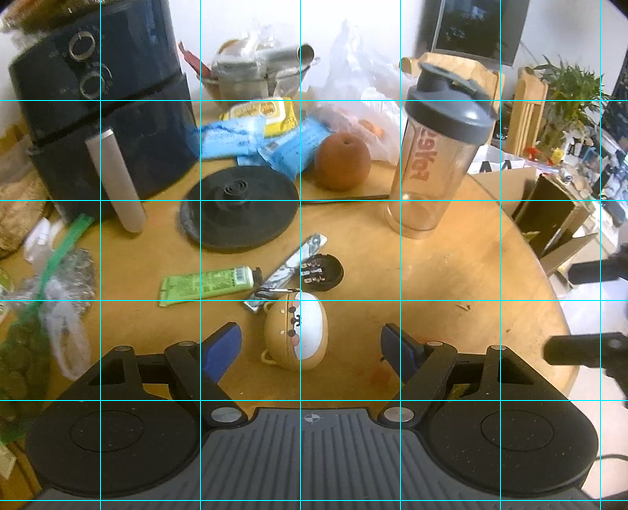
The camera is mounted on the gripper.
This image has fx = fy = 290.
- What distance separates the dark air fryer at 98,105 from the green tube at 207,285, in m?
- 0.265 m
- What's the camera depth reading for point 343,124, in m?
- 0.422 m
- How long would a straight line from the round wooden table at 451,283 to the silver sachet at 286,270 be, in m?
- 0.192 m
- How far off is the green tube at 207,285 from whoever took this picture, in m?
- 0.277 m
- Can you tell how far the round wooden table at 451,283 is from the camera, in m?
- 0.315 m
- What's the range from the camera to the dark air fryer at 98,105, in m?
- 0.244 m
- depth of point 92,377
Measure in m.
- 0.066 m
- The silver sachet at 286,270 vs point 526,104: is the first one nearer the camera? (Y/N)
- Y
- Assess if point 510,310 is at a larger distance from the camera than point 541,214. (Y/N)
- N
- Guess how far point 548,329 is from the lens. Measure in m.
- 0.278 m
